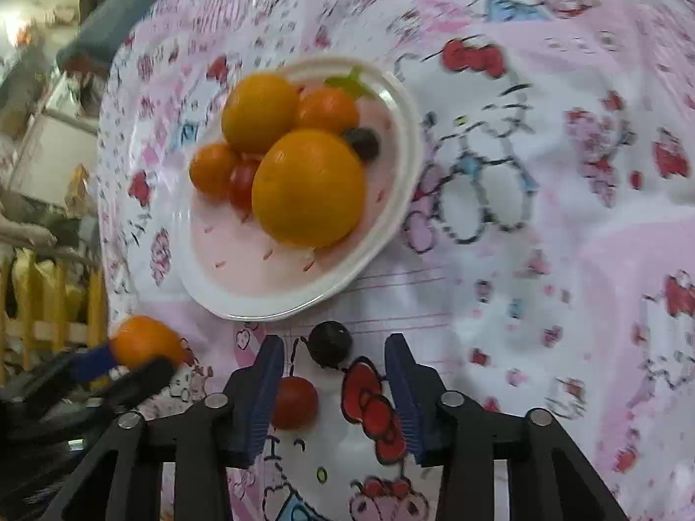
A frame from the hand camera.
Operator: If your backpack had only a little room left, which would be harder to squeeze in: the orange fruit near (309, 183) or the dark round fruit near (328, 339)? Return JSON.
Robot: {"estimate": "the orange fruit"}
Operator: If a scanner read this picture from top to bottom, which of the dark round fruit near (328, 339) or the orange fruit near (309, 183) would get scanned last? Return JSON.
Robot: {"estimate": "the dark round fruit"}
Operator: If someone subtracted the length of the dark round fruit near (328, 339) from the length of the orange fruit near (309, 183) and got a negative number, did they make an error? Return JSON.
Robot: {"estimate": "yes"}
